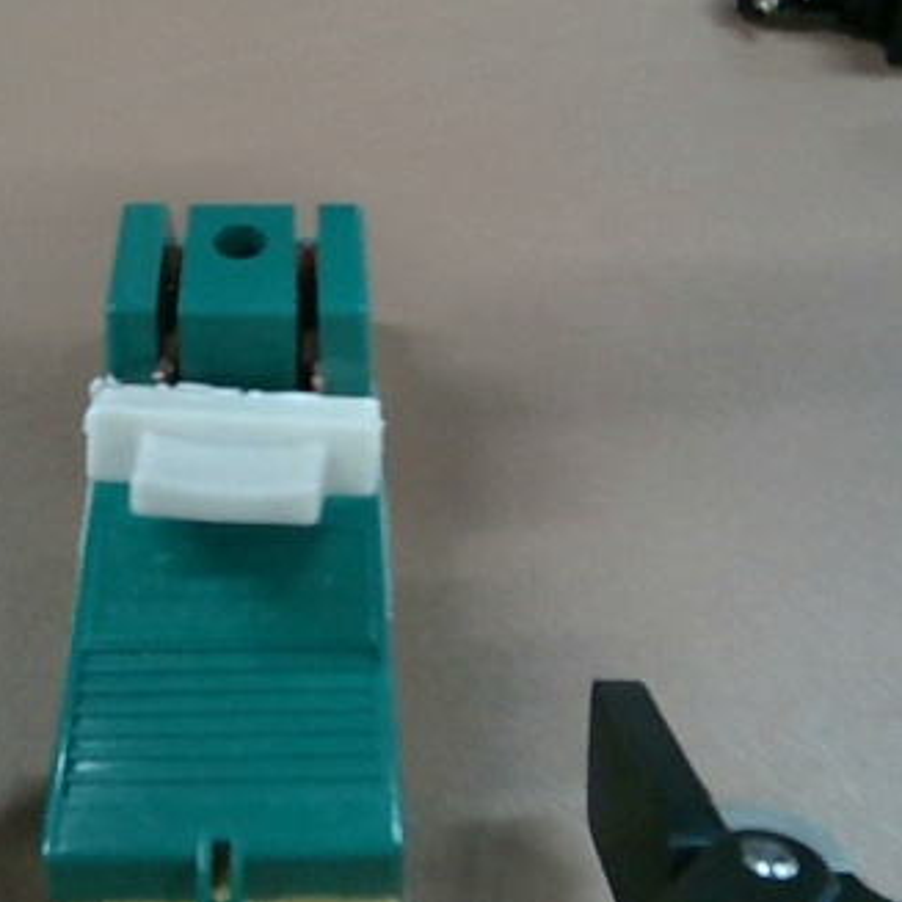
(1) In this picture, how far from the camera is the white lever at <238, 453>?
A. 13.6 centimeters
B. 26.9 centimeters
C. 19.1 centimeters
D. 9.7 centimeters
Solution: A
